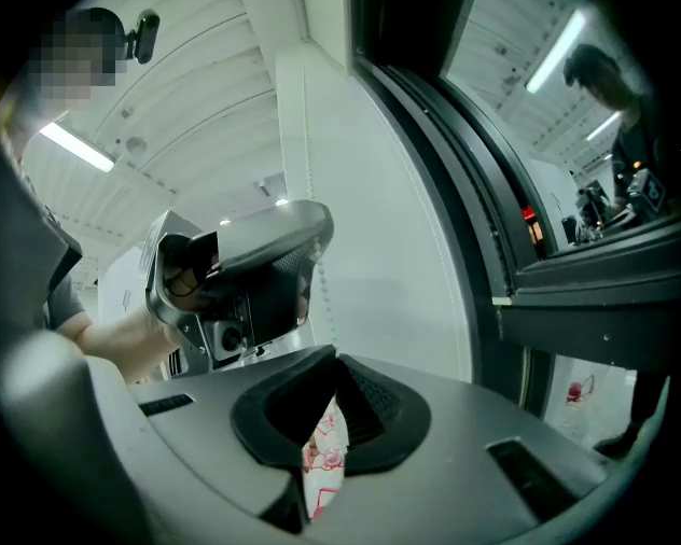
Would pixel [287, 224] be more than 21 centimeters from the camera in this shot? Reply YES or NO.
NO

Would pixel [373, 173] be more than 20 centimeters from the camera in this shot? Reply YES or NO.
YES

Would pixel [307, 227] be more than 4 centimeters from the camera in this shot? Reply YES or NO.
YES

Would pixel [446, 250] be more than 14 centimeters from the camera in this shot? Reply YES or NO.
YES

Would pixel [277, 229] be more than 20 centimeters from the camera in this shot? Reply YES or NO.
NO

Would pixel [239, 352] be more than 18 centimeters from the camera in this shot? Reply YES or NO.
NO

